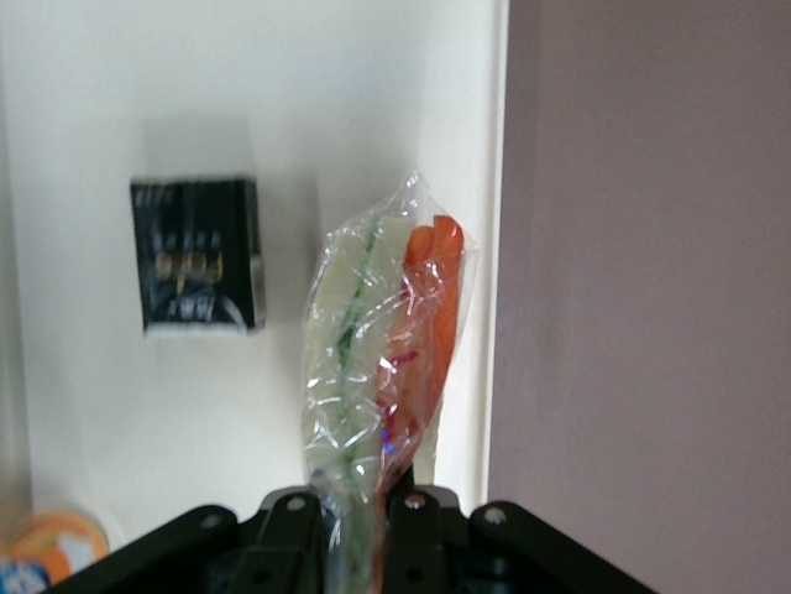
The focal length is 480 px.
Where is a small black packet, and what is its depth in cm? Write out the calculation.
Position in the image: (199, 256)
Opposite edges: (195, 179), (200, 326)
Apparent size = sqrt((200 - 195)^2 + (326 - 179)^2) = 147 px
Actual size ≈ 6.7 cm
Distance = focal length * actual size / apparent size = 480 * 6.7 / 147 = 21.9 cm
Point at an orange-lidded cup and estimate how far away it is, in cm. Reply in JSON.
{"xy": [50, 550], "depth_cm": 23.5}
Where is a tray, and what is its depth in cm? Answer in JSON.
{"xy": [150, 162], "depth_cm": 23.9}
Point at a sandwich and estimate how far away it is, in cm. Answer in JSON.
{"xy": [377, 353], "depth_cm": 13.4}
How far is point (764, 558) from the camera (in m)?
0.265
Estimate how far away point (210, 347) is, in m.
0.250
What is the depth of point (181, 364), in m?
0.251
